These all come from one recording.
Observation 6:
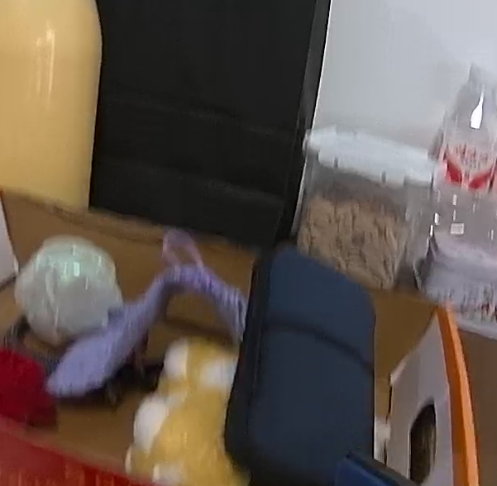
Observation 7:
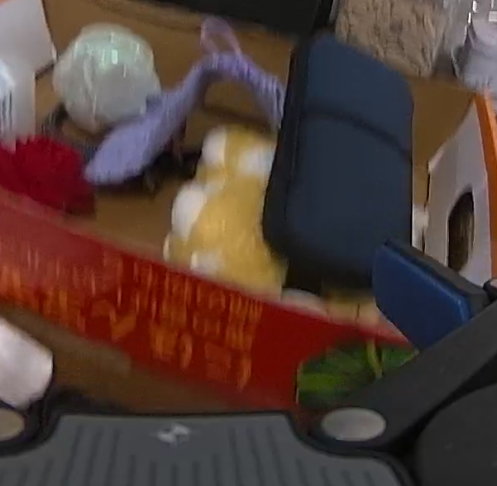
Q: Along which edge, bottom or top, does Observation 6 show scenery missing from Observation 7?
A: top
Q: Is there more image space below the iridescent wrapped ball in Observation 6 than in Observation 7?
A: no
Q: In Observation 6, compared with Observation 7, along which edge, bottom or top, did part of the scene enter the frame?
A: top
